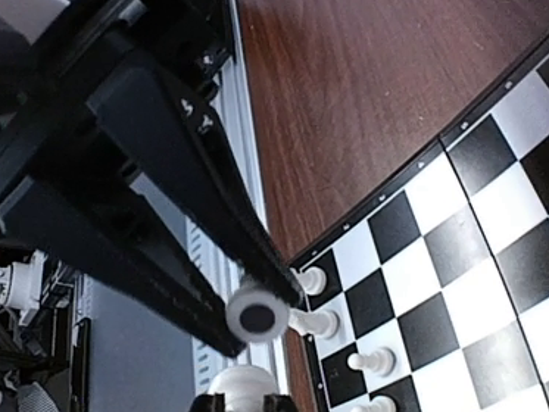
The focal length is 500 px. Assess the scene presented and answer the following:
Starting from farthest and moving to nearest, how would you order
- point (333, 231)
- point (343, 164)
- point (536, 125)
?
point (343, 164), point (333, 231), point (536, 125)

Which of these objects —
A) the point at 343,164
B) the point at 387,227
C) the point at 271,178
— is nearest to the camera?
the point at 387,227

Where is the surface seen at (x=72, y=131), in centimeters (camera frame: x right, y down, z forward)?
(-5.4, -1.9, 12.6)

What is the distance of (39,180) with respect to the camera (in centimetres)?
12.2

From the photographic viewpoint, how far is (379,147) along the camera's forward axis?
0.316 metres

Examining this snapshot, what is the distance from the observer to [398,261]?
26.3 centimetres

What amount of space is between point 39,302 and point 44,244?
100.2 centimetres

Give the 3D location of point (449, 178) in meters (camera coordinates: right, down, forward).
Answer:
(0.090, -0.013, 0.245)

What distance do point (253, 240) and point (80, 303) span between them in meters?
0.766

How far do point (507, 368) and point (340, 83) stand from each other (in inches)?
9.39

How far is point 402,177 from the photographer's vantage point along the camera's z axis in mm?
273

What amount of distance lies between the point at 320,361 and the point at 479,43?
8.20 inches

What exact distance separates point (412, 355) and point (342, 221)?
0.099 meters

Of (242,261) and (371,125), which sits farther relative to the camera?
(371,125)

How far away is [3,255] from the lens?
1416mm

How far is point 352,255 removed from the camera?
29.4cm

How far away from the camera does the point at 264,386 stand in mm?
101

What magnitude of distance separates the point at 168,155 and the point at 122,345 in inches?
21.19

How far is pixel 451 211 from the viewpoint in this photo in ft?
0.791

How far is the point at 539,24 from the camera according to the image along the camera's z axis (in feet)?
0.748

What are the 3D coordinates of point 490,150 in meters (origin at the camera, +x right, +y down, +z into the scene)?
(0.105, -0.025, 0.227)

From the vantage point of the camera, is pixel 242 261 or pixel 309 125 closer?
pixel 242 261

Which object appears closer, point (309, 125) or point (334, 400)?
point (334, 400)
